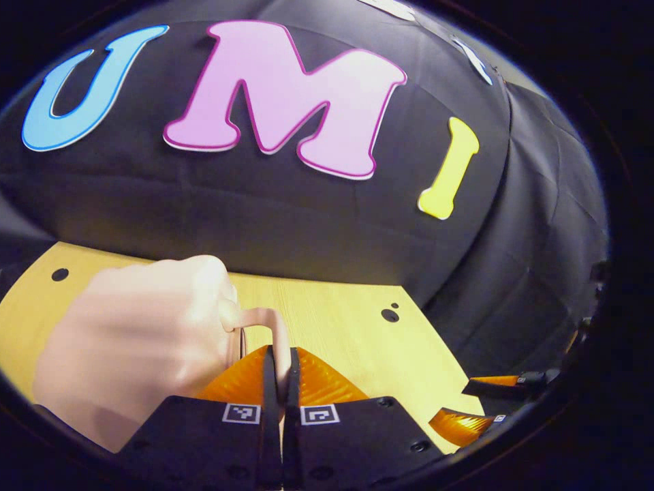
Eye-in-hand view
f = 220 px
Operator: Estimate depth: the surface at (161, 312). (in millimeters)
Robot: 110 mm
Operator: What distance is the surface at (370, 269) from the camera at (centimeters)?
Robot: 61.7 cm
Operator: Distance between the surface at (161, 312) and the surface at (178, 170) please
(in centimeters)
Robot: 30.1 cm
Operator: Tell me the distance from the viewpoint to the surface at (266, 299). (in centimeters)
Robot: 50.8 cm
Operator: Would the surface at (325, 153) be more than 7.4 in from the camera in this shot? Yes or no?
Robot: yes
